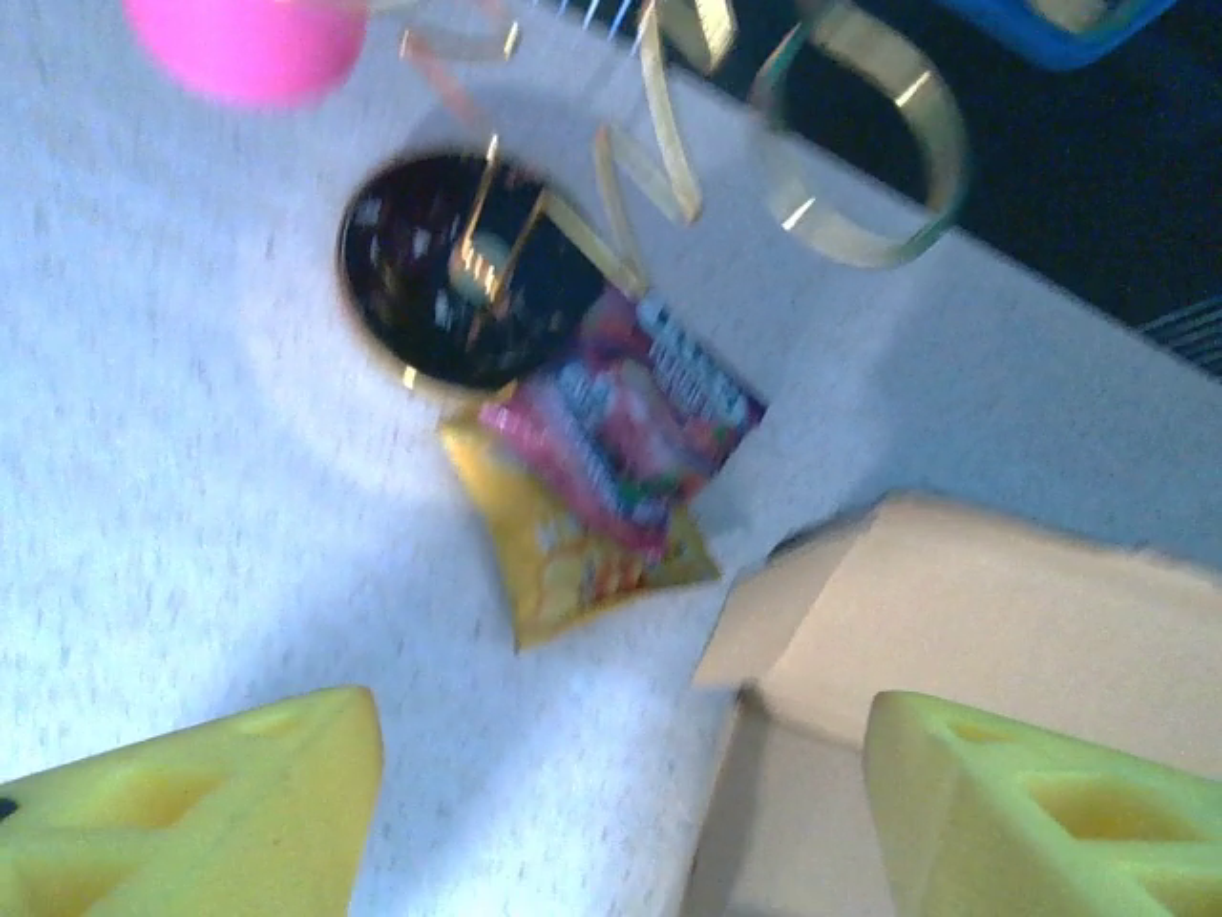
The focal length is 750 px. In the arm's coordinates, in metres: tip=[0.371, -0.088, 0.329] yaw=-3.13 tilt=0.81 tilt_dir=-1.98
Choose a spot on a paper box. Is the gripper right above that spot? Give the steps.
Paper box: pixel (995, 612)
Going straight down, the gripper lands at: (378, 668)
Offset right in the image: about 0.207 m
Offset up in the image: about 0.024 m
Image right, in the arm's axes = (cos(yaw), sin(yaw)) = (cos(-3.13), sin(-3.13)) = (-1.000, -0.012)
Image up, in the arm's axes = (-sin(yaw), cos(yaw)) = (0.012, -1.000)
Move = offset right * image right + offset up * image up = 0.207 * (-1.000, -0.012) + 0.024 * (0.012, -1.000) = (-0.207, -0.026) m
Goal = tip + move = (0.371, -0.088) + (-0.207, -0.026) = (0.164, -0.114) m
Distance to move = sqrt((-0.207)^2 + (-0.026)^2) = 0.209 m
Lined up (within 0.02 m)? 0.209 >= 0.02, so no
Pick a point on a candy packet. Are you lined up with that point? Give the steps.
Candy packet: pixel (566, 572)
Going straight down, the gripper lands at: (378, 668)
Offset right in the image: about 0.089 m
Offset up in the image: about 0.049 m
Image right, in the arm's axes = (cos(yaw), sin(yaw)) = (cos(-3.13), sin(-3.13)) = (-1.000, -0.012)
Image up, in the arm's axes = (-sin(yaw), cos(yaw)) = (0.012, -1.000)
Move = offset right * image right + offset up * image up = 0.089 * (-1.000, -0.012) + 0.049 * (0.012, -1.000) = (-0.088, -0.050) m
Goal = tip + move = (0.371, -0.088) + (-0.088, -0.050) = (0.283, -0.138) m
Distance to move = sqrt((-0.088)^2 + (-0.050)^2) = 0.101 m
Lined up (within 0.02 m)? 0.101 >= 0.02, so no
